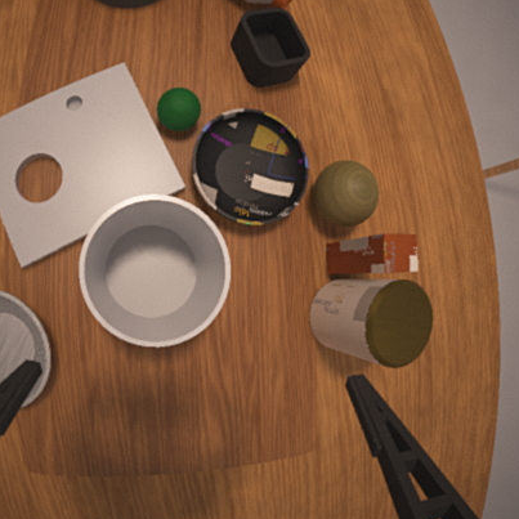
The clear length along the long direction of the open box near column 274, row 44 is 62 millimeters.
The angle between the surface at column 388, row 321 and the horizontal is 0°.
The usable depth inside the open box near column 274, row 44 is 41 millimeters.
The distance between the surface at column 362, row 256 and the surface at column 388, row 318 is 66 millimeters.
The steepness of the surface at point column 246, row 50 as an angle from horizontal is 89°.
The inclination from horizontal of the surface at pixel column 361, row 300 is 90°.
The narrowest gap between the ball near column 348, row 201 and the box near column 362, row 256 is 14 millimeters.
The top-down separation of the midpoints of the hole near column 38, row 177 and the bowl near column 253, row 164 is 200 millimeters.
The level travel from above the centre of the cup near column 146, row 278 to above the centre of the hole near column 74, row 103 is 179 millimeters.
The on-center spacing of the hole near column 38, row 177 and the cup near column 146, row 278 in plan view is 137 millimeters.
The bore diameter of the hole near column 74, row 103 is 17 millimeters.
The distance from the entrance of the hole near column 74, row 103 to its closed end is 11 millimeters.
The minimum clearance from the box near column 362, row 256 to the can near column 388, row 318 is 6 millimeters.
